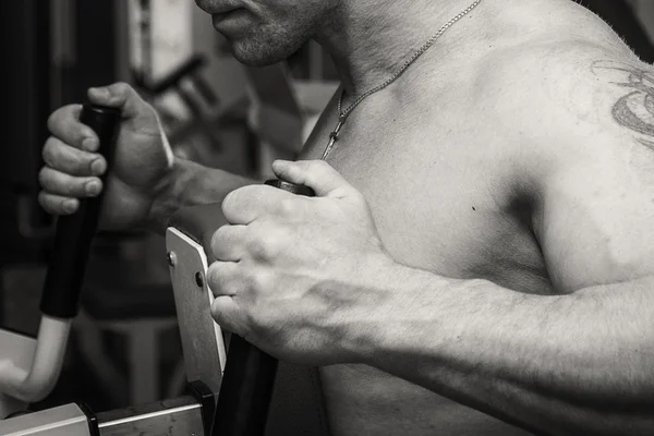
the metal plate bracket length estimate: 105 mm.
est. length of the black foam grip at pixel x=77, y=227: 145 mm.
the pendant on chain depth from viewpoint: 903 mm.
